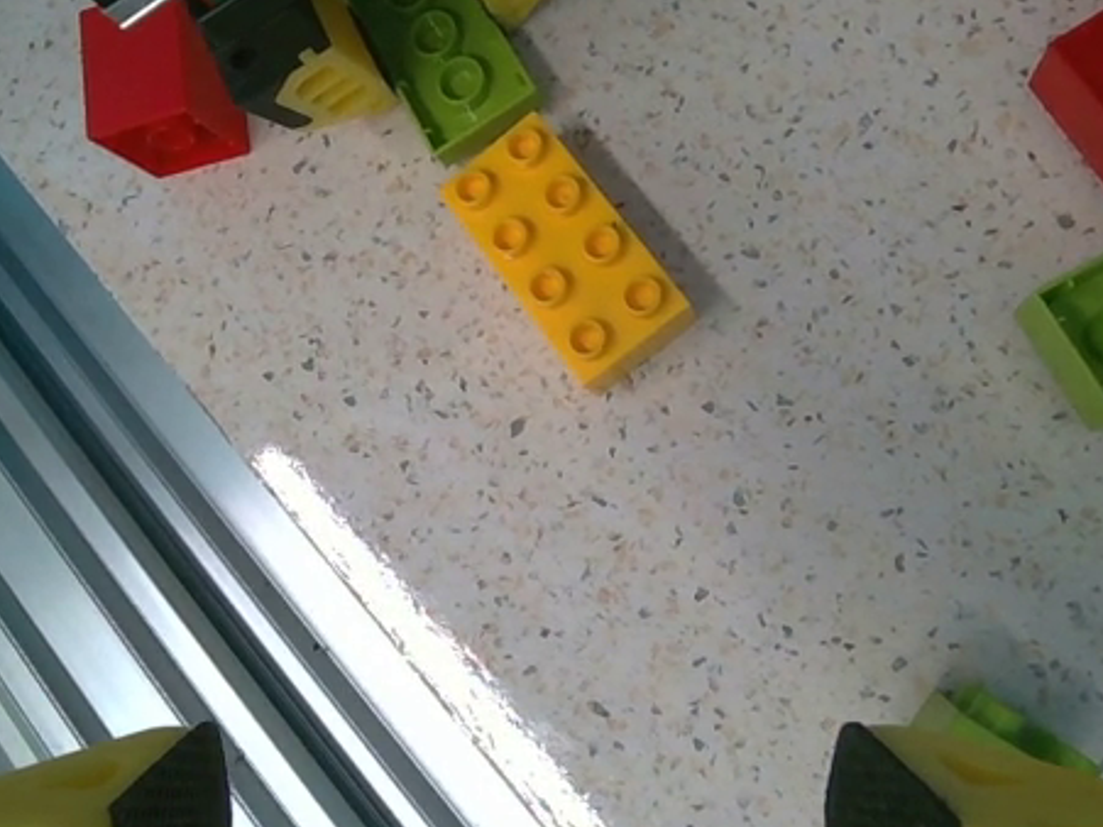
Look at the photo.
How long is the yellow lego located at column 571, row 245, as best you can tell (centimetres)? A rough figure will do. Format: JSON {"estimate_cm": 6}
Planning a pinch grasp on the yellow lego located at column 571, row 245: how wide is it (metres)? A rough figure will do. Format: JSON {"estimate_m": 0.03}
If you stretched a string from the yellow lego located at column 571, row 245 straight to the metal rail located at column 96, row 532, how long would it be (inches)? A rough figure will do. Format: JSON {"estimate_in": 6}
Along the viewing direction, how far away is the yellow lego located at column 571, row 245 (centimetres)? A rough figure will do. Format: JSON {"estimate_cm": 23}
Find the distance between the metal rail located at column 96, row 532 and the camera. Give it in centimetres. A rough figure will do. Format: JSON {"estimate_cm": 28}
